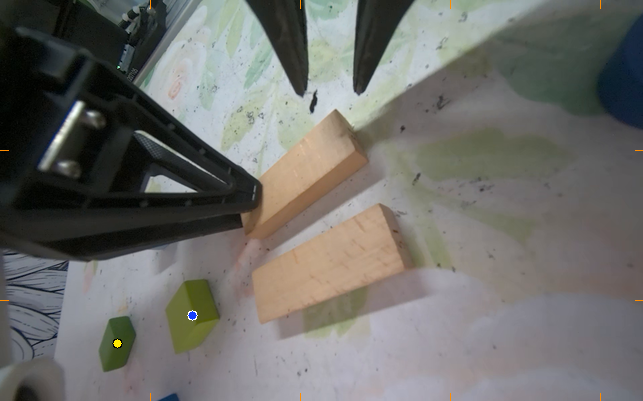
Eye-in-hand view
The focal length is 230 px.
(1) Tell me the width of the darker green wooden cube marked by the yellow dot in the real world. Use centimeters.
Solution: 2.7
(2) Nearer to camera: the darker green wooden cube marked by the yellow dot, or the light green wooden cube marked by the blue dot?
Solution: light green wooden cube
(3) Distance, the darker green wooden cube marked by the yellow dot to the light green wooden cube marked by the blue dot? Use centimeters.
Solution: 12.7
